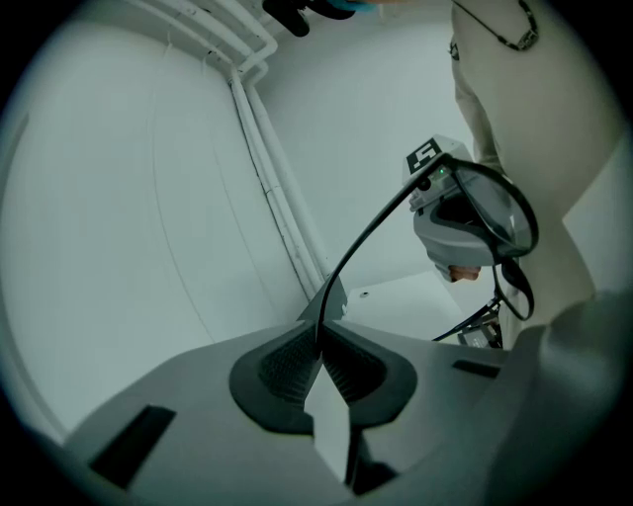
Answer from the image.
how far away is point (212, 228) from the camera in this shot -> Depth: 443 mm.
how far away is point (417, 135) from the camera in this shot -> Depth: 680 mm.
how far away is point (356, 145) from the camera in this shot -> Depth: 809 mm.
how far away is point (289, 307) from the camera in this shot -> Depth: 658 mm.
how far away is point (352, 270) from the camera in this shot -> Depth: 983 mm.
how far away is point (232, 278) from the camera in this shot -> Depth: 462 mm.
